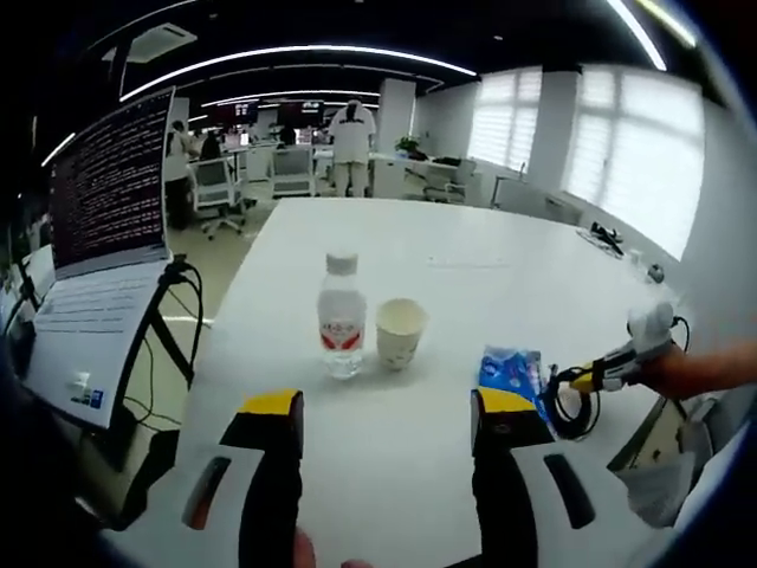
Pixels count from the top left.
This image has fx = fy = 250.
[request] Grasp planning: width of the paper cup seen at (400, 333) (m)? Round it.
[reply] Around 0.06 m.
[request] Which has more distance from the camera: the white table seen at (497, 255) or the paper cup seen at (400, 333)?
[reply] The white table.
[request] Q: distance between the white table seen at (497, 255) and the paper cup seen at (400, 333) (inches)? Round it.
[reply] Around 22 in.
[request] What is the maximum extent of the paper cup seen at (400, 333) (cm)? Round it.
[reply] Around 10 cm.
